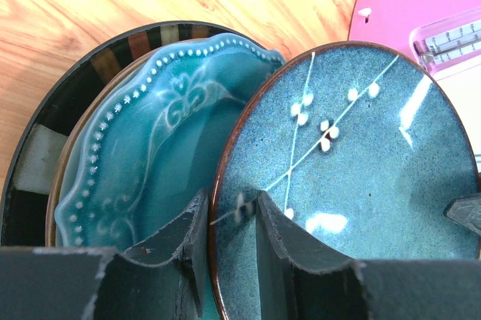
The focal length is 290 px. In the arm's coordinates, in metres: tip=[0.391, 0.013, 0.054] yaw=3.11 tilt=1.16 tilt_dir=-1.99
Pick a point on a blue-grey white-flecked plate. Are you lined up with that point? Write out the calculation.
Blue-grey white-flecked plate: at (349, 141)
Spot straight below the gripper: (234, 196)
Error right in the picture ~ 0.068 m
Error up in the picture ~ 0.034 m
Picture right, in the arm's axes = (cos(yaw), sin(yaw)) = (cos(3.11), sin(3.11)) = (-1.000, 0.032)
Picture up, in the arm's axes = (-sin(yaw), cos(yaw)) = (-0.032, -1.000)
Move = error right * picture right + error up * picture up = 0.068 * (-1.000, 0.032) + 0.034 * (-0.032, -1.000) = (-0.069, -0.032) m
Goal = tip + move = (0.391, 0.013) + (-0.069, -0.032) = (0.322, -0.019) m
Length of the move = sqrt((-0.069)**2 + (-0.032)**2) = 0.076 m
Lined up (within 0.02 m)? 0.076 >= 0.02, so no
